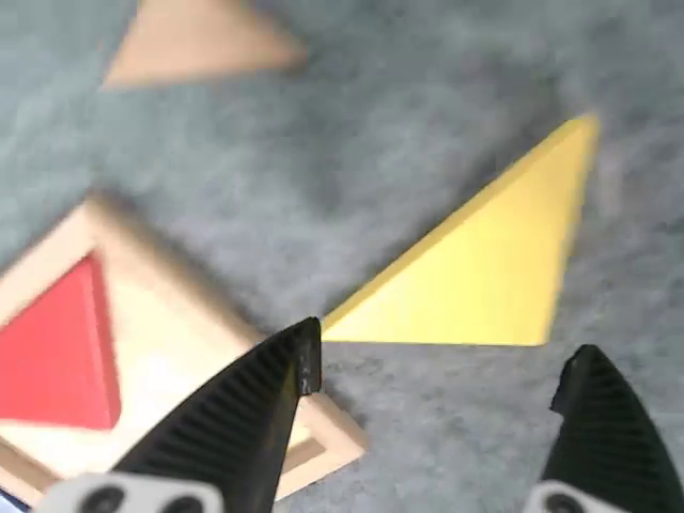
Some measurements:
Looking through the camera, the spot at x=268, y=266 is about 15cm away.
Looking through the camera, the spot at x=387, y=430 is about 18cm away.
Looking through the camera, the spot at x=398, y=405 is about 17cm away.
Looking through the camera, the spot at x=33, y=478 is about 18cm away.
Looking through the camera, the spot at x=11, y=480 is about 18cm away.
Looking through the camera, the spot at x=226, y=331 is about 15cm away.
